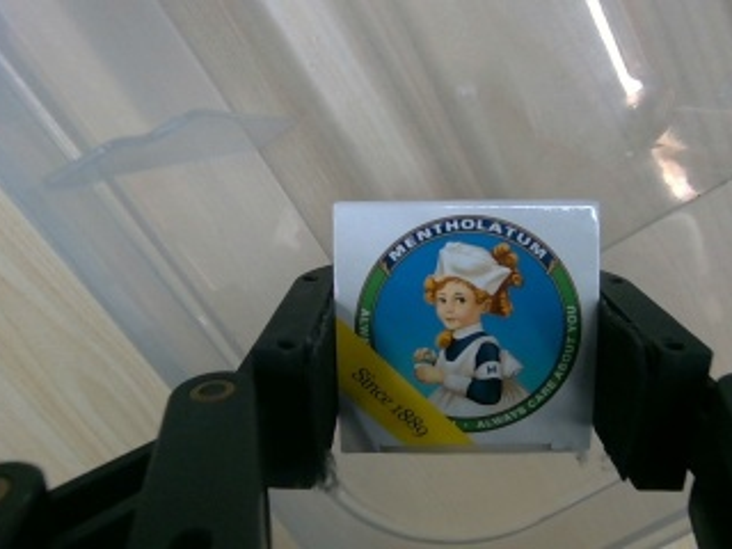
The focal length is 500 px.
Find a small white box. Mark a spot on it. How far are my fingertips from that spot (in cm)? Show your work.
Where the fingertips would meet: at (454, 303), depth ≈ 11.2 cm
Small white box: at (467, 275), depth ≈ 8.3 cm
Ahead = object depth − fingertip depth = 8.3 − 11.2 = -2.9 cm
Right of the fingertips ≈ 0.0 cm
Down from the fingertips ≈ -0.6 cm
Distance = √(ahead² + right² + down²) = √((-2.9)² + 0.0² + (-0.6)²) = 3.0 cm
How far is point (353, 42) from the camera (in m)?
0.154
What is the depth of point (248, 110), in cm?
15.6
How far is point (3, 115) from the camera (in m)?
0.148
